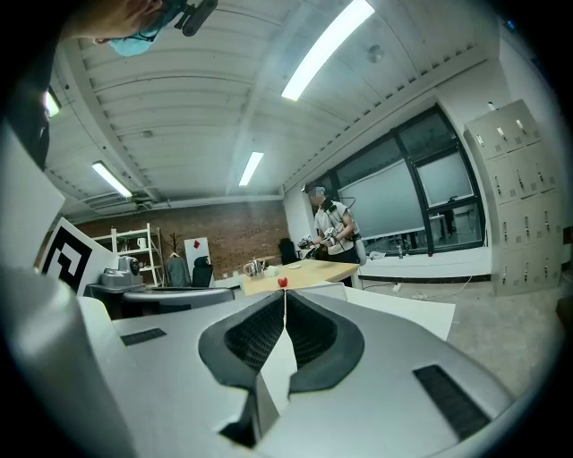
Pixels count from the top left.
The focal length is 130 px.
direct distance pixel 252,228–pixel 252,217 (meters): 0.3
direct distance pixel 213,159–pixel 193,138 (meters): 0.7
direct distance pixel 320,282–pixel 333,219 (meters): 0.8
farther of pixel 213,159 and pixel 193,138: pixel 213,159
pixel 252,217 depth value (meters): 4.0
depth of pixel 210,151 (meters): 2.0
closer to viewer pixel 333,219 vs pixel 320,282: pixel 320,282
